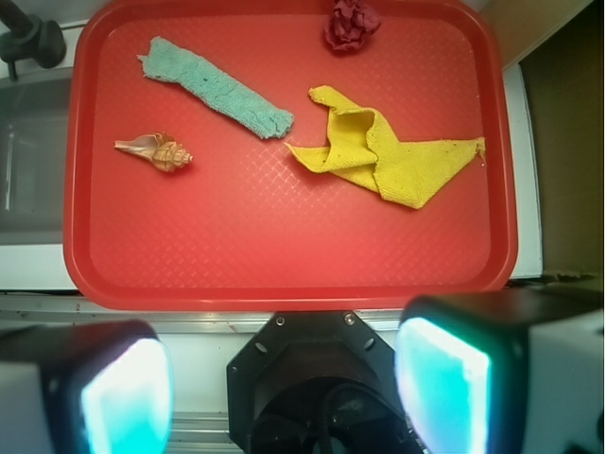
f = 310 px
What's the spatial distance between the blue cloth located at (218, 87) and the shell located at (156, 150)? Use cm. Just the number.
7.9

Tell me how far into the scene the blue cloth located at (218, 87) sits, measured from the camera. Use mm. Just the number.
273

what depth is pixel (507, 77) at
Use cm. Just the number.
29.6

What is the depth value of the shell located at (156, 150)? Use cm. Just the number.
25.5

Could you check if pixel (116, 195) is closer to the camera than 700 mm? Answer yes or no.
Yes.

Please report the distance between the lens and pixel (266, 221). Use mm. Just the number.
277

